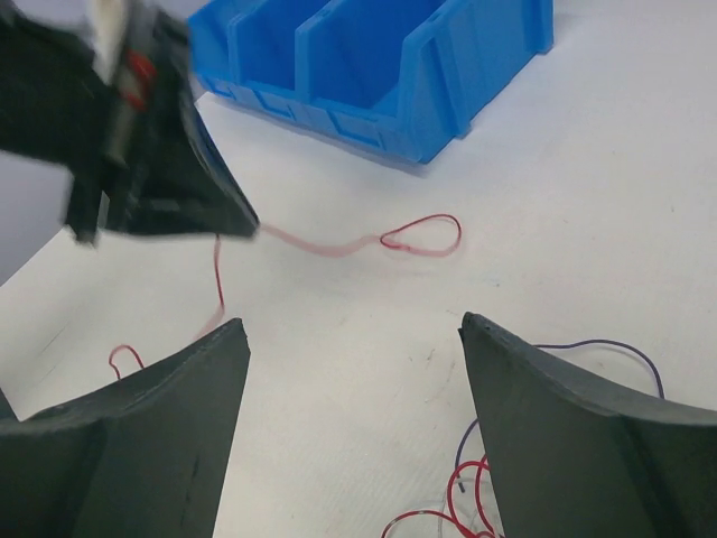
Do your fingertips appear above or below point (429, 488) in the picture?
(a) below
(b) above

(b)

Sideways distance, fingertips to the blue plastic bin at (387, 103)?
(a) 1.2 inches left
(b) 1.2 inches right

(b)

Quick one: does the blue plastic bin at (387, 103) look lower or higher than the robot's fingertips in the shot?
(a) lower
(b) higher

(b)

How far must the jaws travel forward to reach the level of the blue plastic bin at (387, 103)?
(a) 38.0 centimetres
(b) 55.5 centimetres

(a)

